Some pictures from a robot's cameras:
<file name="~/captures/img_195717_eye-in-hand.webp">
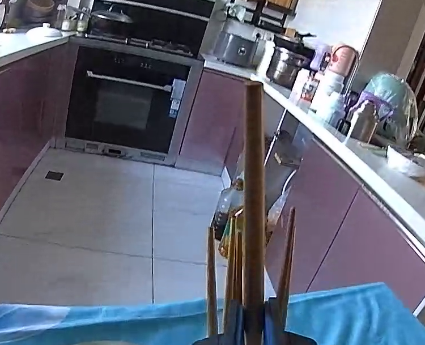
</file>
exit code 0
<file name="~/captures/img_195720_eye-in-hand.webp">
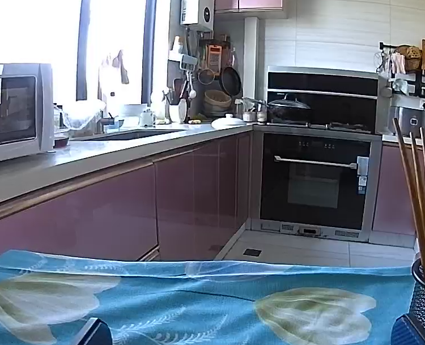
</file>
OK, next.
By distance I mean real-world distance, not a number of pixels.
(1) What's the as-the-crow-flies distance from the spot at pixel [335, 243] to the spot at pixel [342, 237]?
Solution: 0.09 metres.
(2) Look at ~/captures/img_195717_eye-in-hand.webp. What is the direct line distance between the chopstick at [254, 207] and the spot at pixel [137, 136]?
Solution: 2.34 metres.
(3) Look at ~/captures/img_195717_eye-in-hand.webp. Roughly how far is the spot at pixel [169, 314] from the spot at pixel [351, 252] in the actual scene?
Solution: 0.75 metres.
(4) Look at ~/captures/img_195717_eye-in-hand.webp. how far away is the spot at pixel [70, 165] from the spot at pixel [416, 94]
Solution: 3.26 metres.
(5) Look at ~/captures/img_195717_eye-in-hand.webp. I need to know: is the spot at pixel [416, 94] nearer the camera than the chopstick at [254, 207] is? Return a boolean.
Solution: False
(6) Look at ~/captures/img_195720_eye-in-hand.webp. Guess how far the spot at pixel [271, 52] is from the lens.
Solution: 2.86 metres.
